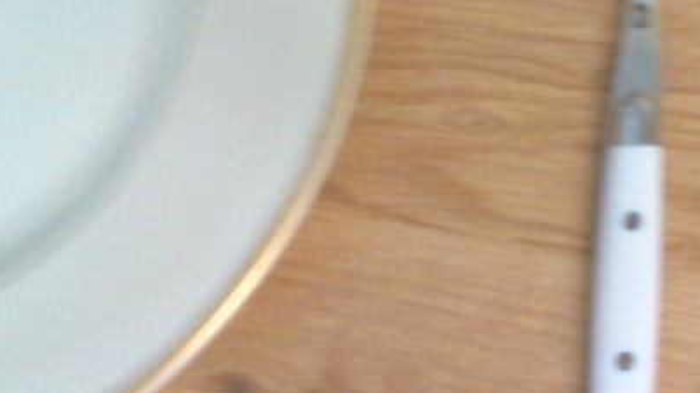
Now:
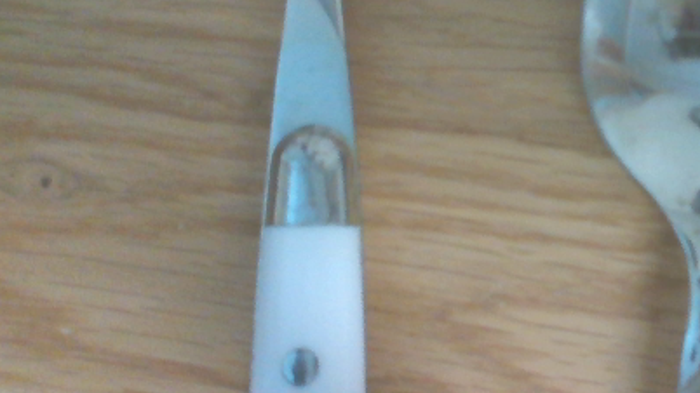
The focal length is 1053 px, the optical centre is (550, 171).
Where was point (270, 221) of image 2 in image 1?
[612, 143]
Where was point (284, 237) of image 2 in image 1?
[622, 151]
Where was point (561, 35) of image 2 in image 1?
out of view
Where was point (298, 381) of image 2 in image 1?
[630, 229]
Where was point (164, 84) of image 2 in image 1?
[546, 66]
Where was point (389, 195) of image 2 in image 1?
[670, 129]
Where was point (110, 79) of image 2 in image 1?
[517, 63]
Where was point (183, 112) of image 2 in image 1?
[557, 82]
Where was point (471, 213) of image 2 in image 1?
out of view
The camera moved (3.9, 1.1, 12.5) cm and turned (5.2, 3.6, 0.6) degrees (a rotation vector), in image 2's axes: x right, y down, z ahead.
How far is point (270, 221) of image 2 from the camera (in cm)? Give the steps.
Match in image 1: (612, 143)
Lens distortion: small
With the camera's turn undone = (612, 143) rotated by (-5.2, -3.6, -0.6) degrees = (546, 238)
Parallax in x = 546 - 270 = 276 px
Pixels from centre = 546 - 550 = -4 px
Depth = (focal length · move right - pixels from centre · move ahead) / parallax = (1053 · 3.9 - (-4) · 12.5) / 276 = (4106.7 - (-50)) / 276 = 4156.7 / 276 = 15.1 cm
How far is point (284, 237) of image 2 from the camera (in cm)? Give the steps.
Match in image 1: (622, 151)
Lens distortion: small
With the camera's turn undone = (622, 151) rotated by (-5.2, -3.6, -0.6) degrees = (556, 246)
Parallax in x = 556 - 284 = 272 px
Pixels from centre = 556 - 550 = 6 px
Depth = (focal length · move right - pixels from centre · move ahead) / parallax = (1053 · 3.9 - 6 · 12.5) / 272 = (4106.7 - 75) / 272 = 4031.7 / 272 = 14.8 cm
